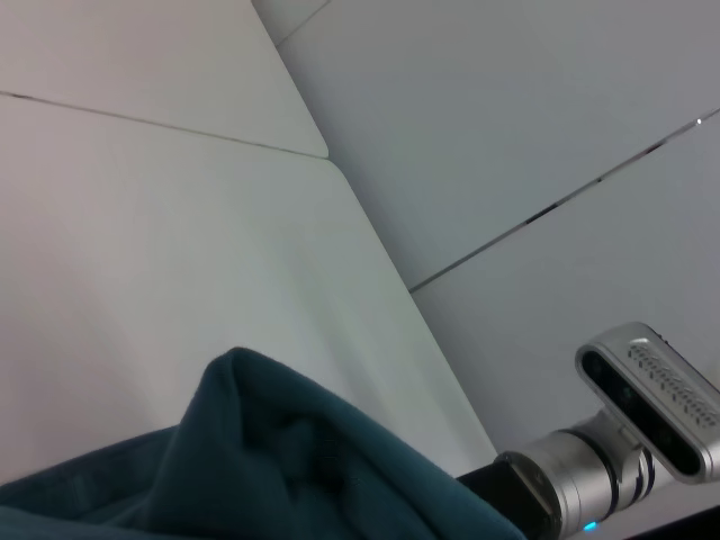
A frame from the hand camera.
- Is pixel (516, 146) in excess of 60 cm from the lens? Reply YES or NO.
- YES
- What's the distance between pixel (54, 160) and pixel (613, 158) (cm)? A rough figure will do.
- 58 cm
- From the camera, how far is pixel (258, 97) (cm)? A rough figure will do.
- 80 cm
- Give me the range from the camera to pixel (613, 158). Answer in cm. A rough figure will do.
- 77 cm
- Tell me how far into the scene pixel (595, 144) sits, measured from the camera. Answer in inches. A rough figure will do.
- 31 in
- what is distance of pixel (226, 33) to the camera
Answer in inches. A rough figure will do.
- 32 in
